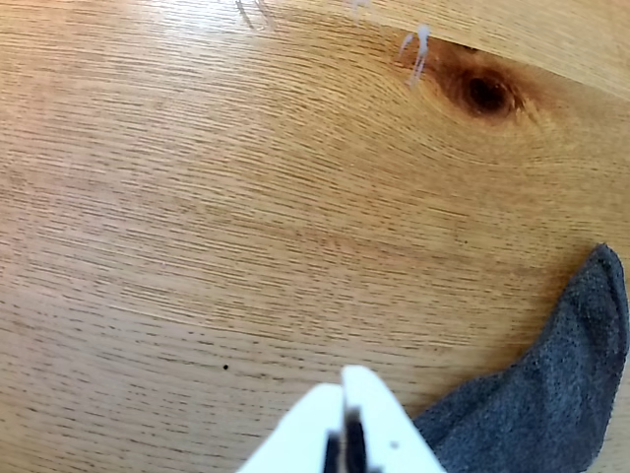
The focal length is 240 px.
depth of the spot at pixel (x=200, y=444)
Tell me briefly.
Depth: 11.5 cm.

What distance separates the spot at pixel (x=271, y=227) from the camera? Answer in a sentence.
It's about 12.2 cm away.

Find the distance between the spot at pixel (x=184, y=435) and the camera. Tell me briefly.
Estimated at 11.4 cm.

How far are the spot at pixel (x=258, y=326) and the spot at pixel (x=200, y=444) from each other? Tell me briefly.
Straight line: 6.1 cm.

what is distance of the spot at pixel (x=265, y=195) to the camera
Tell me briefly.
Approximately 12.3 cm.

If I'm looking through this camera, how far away is the spot at pixel (x=438, y=340)? Answer in a sentence.
The depth is 12.5 cm.

Kindly provide the distance between the spot at pixel (x=438, y=340) and the spot at pixel (x=271, y=227). Tell me briefly.
Looks like 10.4 cm.

